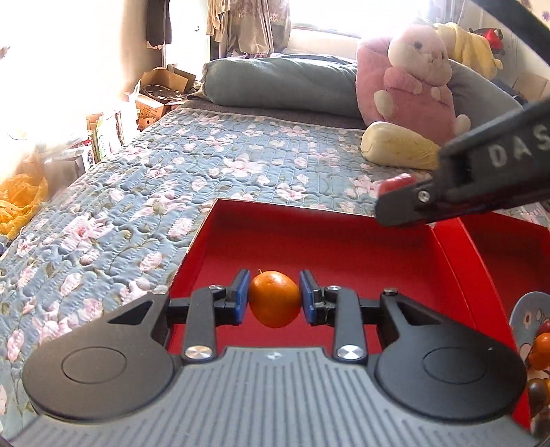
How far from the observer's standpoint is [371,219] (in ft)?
0.83

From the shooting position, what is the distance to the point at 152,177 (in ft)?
1.13

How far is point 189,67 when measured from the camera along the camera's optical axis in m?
1.97

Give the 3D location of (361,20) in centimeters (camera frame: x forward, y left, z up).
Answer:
(173.2, -76.9, 177.0)

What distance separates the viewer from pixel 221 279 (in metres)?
0.22

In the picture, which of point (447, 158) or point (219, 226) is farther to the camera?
point (219, 226)

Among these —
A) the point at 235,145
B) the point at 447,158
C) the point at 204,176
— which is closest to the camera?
the point at 447,158

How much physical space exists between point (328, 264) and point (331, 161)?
250mm

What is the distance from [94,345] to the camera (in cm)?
5.3

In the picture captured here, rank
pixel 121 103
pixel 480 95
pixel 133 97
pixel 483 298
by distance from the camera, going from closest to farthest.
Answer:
pixel 483 298
pixel 480 95
pixel 121 103
pixel 133 97

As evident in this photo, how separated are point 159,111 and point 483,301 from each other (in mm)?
1848

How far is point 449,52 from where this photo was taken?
1.14 m

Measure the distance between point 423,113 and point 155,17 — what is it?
2.09 m

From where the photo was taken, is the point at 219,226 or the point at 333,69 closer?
the point at 219,226

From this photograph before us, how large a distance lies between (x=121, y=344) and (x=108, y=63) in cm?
189.2

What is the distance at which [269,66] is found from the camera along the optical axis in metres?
0.65

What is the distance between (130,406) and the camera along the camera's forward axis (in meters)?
0.04

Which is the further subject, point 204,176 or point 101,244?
point 204,176

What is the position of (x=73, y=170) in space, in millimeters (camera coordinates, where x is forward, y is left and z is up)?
(747, 775, 175)

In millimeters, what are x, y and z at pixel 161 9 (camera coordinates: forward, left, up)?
(1386, 916, 1647)

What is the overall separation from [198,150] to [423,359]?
0.44 metres

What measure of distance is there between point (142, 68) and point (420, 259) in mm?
2195

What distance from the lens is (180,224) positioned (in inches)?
10.68
